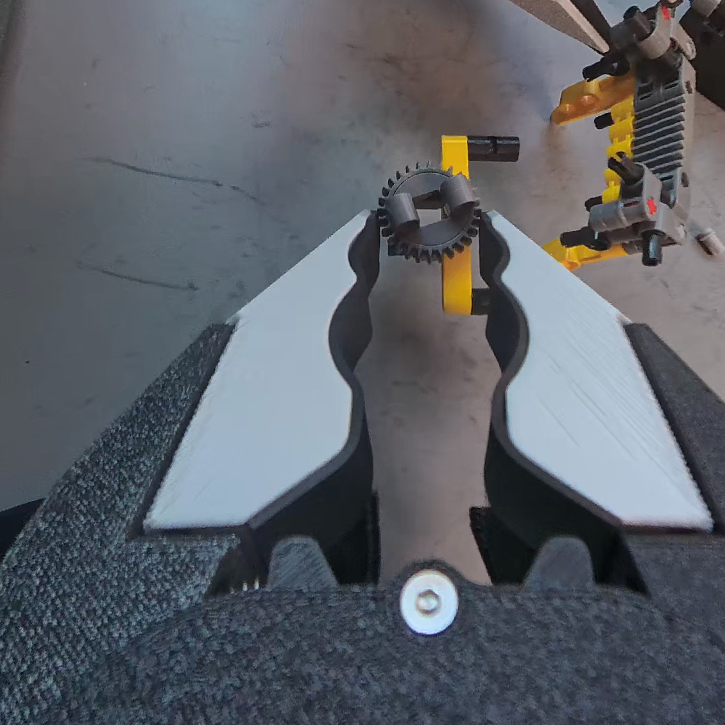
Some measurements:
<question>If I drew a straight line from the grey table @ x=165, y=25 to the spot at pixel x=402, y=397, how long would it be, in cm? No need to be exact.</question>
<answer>16 centimeters</answer>
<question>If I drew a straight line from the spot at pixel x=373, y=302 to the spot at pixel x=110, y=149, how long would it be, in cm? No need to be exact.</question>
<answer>10 centimeters</answer>
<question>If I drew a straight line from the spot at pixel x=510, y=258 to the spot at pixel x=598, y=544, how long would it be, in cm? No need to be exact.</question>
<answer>6 centimeters</answer>
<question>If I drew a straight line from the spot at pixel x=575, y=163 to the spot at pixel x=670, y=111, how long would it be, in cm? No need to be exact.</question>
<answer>5 centimeters</answer>
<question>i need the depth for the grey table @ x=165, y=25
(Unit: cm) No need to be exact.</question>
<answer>19 centimeters</answer>
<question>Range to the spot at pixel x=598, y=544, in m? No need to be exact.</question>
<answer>0.07 meters</answer>
